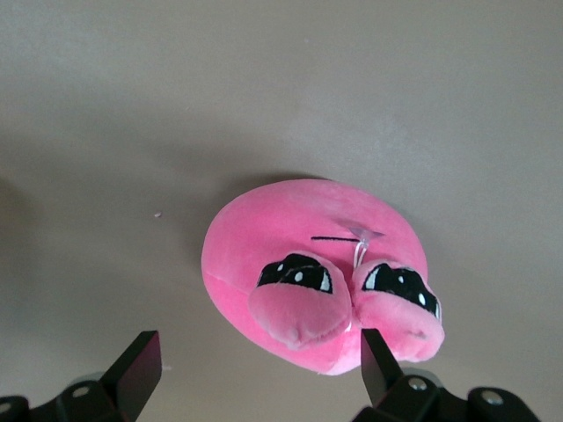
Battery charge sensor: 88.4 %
Query: What distance separates the surface at (527,87) from the camera? No need to be exact. Answer in a sentence.
Result: The camera is 32 cm from the surface at (527,87).
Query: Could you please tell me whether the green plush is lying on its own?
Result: Yes, though the plush is pink.
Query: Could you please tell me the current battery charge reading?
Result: 88.4 %
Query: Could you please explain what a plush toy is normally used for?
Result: It is normally used for play, cuddling or decoration.
Query: Quick one: depth of the toy at (308,246)? No need to be exact. Tell me briefly.
Result: Maybe 22 cm.
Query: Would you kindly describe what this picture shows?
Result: A soft, rounded pink plush with black-and-white eye-like patches rests on a plain greyish surface, with the two dark jaws of a gripper at the bottom edge.
Query: Tell me the distance from the viewpoint to the surface at (96,239). No need to be exact. Tell me briefly.
Result: 36 cm or so.
